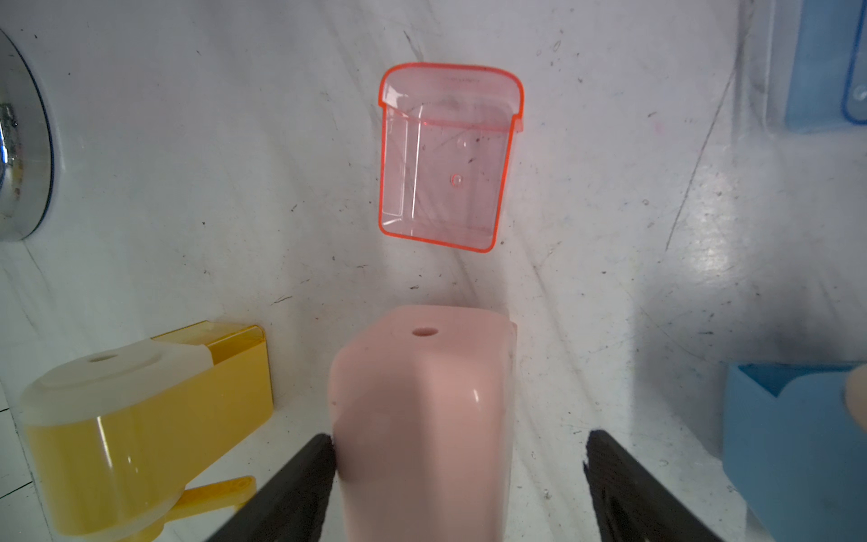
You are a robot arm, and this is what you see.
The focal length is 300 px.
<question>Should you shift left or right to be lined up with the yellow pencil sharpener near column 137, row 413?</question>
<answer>left</answer>
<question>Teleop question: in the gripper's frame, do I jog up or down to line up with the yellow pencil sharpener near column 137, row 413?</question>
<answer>down</answer>
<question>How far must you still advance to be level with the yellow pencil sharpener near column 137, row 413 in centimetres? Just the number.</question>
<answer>2.8</answer>
